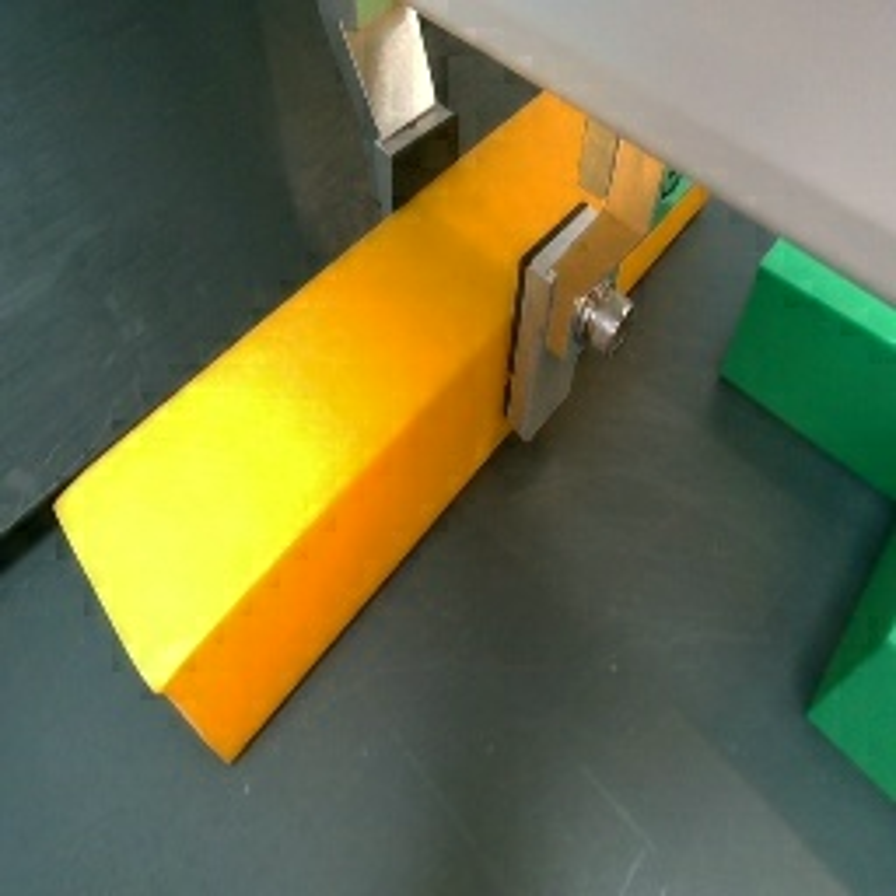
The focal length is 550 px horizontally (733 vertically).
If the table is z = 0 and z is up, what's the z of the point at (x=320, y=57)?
Its height is 41 millimetres.
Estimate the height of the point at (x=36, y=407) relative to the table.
It's 21 millimetres up.
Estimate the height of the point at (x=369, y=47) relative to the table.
Its height is 67 millimetres.
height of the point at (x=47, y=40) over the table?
It's 63 millimetres up.
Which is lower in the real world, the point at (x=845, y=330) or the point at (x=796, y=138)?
It's the point at (x=845, y=330).
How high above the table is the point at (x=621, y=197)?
Its height is 59 millimetres.
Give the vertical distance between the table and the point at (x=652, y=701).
Its height is 0 millimetres.
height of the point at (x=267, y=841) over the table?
It's 0 millimetres up.
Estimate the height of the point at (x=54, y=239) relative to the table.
Its height is 39 millimetres.
